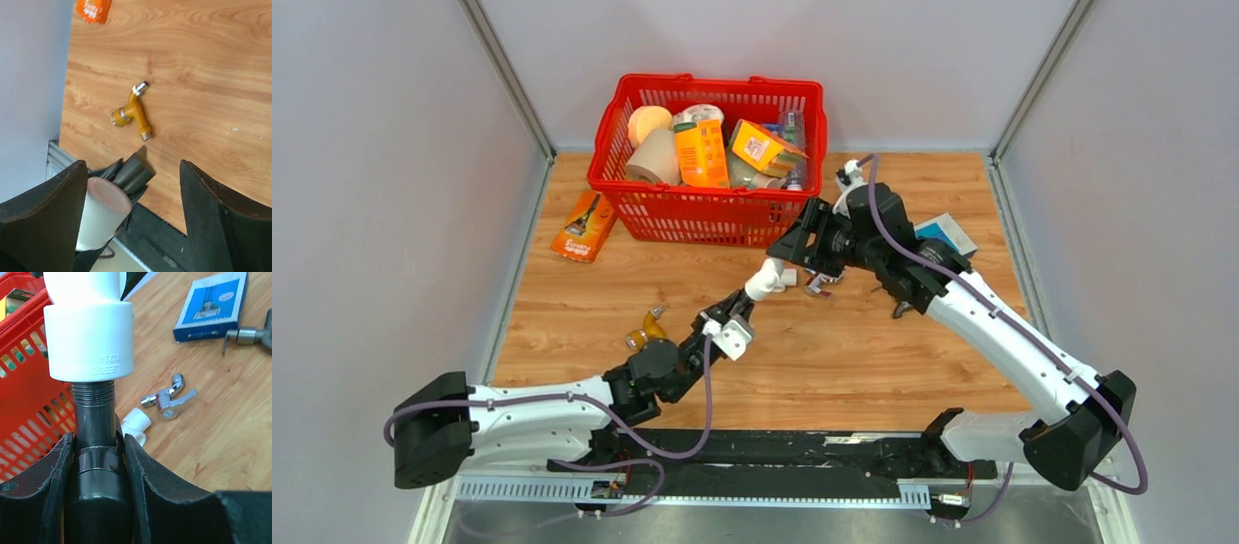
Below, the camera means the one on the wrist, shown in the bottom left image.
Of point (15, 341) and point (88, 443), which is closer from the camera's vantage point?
point (88, 443)

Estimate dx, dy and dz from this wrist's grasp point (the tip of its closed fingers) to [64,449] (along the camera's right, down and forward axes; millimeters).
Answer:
(-11, 0, -36)

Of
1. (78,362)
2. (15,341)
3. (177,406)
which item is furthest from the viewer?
(177,406)

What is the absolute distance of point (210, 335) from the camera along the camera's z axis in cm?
48.0

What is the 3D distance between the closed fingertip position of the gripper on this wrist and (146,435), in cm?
25.3

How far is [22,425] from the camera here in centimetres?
34.6

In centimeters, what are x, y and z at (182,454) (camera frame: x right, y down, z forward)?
(6.3, 6.5, 35.3)

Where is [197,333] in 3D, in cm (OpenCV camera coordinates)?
(11.3, -14.1, 48.5)

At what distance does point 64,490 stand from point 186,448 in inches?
10.83

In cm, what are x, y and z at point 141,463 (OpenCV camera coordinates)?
(0.2, 2.3, 10.0)

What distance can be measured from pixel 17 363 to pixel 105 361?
249 millimetres

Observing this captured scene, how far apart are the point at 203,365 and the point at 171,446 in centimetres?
16.9

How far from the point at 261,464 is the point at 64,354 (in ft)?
0.96

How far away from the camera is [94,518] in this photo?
0.09m

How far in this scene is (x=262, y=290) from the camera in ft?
1.74

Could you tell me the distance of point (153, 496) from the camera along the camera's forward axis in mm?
72

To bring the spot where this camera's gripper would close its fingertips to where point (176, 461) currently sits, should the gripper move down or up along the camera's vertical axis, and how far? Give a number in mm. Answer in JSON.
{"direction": "down", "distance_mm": 55}

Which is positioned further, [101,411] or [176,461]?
[176,461]

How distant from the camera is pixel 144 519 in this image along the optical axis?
8.2 centimetres

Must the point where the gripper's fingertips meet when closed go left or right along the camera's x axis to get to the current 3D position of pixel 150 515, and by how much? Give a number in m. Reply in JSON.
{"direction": "right", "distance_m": 0.027}

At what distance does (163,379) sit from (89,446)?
0.37 m

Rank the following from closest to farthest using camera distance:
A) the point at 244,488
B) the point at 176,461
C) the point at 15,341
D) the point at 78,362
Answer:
the point at 78,362 < the point at 15,341 < the point at 244,488 < the point at 176,461

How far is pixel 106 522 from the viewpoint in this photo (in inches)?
3.39

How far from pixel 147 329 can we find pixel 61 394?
1.034ft

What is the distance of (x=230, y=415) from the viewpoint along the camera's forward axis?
368 millimetres

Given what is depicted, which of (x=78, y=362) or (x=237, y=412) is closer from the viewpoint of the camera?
(x=78, y=362)

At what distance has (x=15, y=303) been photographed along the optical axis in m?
0.35
